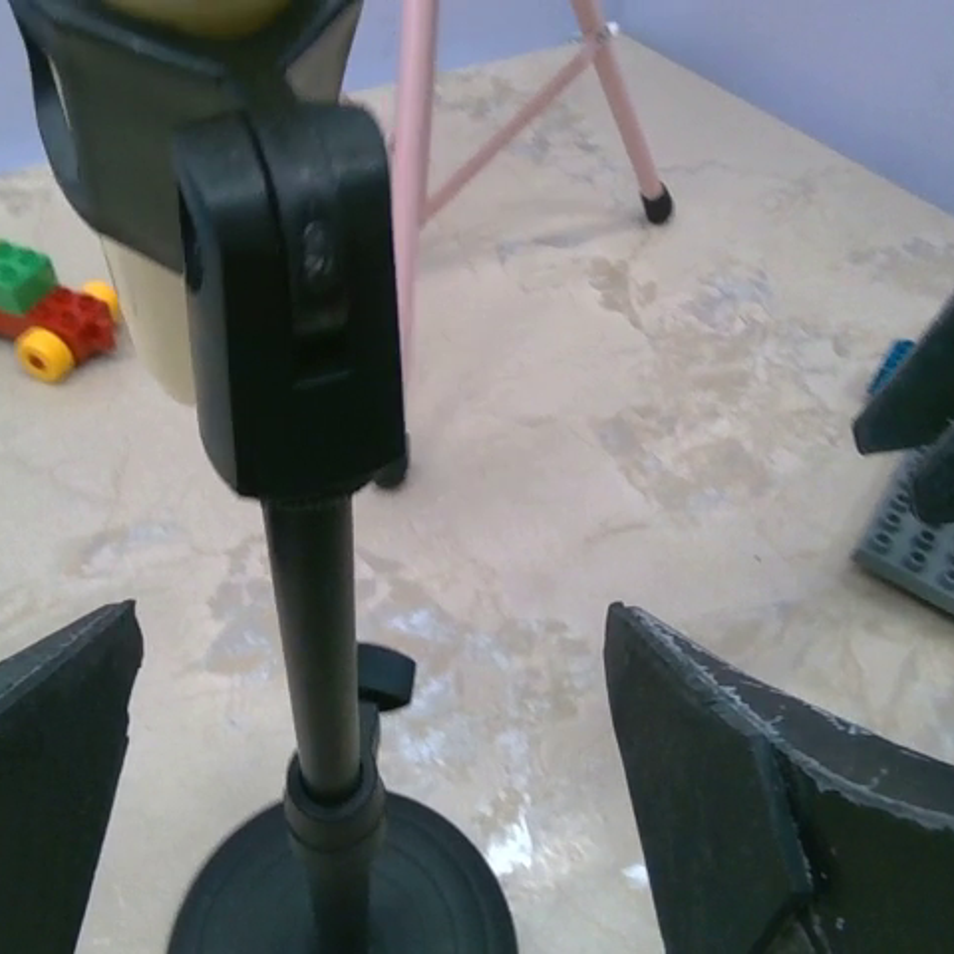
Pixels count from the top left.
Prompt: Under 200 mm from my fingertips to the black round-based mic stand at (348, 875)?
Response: yes

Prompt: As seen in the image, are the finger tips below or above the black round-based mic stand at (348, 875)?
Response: above

